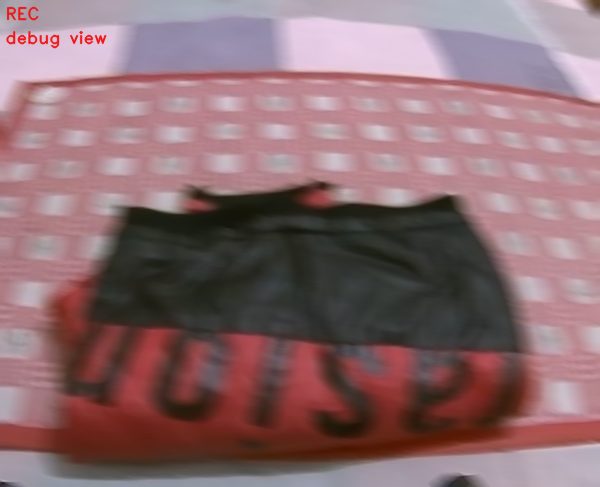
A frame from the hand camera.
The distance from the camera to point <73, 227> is 617 millimetres.
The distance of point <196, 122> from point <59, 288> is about 354 millimetres.
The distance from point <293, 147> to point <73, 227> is 349 millimetres.
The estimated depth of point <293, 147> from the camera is 749 millimetres.
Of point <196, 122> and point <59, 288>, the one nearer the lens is point <59, 288>.
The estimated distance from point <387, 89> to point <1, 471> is 842 millimetres.
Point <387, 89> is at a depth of 858 millimetres.
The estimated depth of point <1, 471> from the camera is 405 millimetres.
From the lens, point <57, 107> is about 759 millimetres away.
